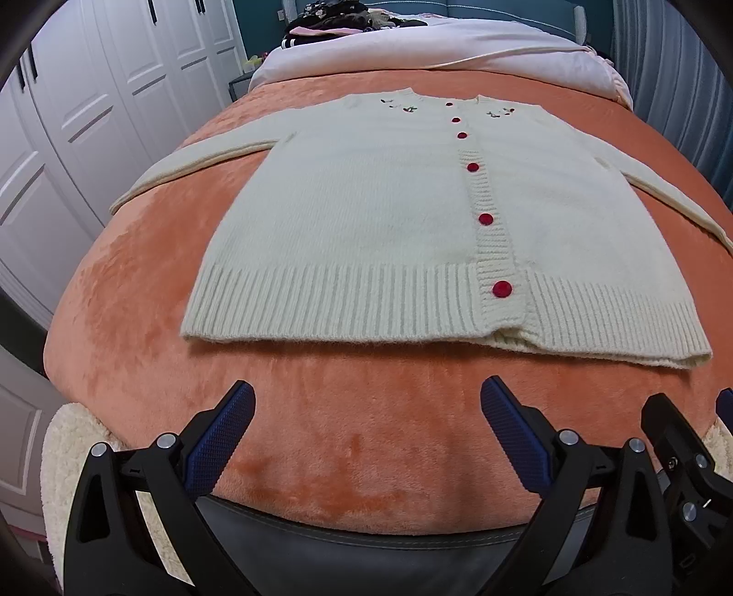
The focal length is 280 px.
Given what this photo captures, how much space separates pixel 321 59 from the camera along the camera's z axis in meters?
0.660

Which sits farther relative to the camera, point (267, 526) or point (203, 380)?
point (203, 380)

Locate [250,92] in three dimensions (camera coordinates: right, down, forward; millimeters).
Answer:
(-386, -693, 690)

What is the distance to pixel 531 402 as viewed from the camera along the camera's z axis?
14.0 centimetres

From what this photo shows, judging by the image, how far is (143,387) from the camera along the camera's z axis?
0.161m

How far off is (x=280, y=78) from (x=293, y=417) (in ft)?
3.404

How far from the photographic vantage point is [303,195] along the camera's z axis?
0.831 ft

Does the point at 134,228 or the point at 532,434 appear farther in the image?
the point at 134,228

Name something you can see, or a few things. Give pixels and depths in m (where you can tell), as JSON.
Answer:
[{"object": "orange bedspread", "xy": [347, 440], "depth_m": 0.141}, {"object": "pink duvet", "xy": [435, 46]}, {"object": "cream knit cardigan", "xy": [376, 220], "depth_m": 0.223}]

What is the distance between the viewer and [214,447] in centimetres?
7.2

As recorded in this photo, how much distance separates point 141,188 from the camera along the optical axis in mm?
362

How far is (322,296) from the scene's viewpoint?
0.186m

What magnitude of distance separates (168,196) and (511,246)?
1.453 feet

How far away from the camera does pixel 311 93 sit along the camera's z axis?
0.550m

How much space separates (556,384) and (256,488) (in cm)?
19.2

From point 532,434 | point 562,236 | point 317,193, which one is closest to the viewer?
point 532,434

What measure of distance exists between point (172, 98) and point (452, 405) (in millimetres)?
1601

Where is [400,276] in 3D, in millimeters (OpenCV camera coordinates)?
(23, -16, 189)
